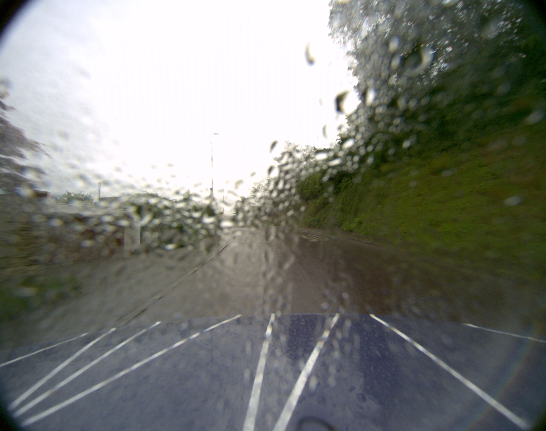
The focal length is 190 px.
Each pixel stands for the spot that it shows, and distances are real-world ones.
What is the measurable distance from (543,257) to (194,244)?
12.5 meters

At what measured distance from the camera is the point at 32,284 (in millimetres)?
3434

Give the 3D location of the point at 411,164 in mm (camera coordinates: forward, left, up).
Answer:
(11278, -8107, 3135)

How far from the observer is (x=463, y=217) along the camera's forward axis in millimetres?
7140

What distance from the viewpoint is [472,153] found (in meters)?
8.10

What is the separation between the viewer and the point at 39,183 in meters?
3.79

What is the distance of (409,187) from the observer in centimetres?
1033

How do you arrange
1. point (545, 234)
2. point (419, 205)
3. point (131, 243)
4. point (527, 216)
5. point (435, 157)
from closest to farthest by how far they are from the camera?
point (545, 234), point (527, 216), point (419, 205), point (435, 157), point (131, 243)

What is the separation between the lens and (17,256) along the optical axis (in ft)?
10.9

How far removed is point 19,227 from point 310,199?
27440 mm

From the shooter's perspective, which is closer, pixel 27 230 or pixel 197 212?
pixel 27 230

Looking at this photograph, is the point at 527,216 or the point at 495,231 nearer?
the point at 527,216

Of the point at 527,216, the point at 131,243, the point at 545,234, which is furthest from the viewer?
the point at 131,243

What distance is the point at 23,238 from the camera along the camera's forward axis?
133 inches

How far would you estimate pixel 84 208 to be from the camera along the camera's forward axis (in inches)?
410

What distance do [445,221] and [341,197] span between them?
11.0m

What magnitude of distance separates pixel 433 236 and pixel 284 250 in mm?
6285

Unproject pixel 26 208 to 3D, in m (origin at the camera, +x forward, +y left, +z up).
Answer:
(3.44, 4.44, 0.16)

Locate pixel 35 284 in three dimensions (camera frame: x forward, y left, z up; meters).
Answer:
(3.47, 4.32, -1.21)

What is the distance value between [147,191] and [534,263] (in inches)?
1055

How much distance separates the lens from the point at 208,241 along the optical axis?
12.6m

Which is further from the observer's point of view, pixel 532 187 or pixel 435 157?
pixel 435 157

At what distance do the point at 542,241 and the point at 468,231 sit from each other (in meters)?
1.75
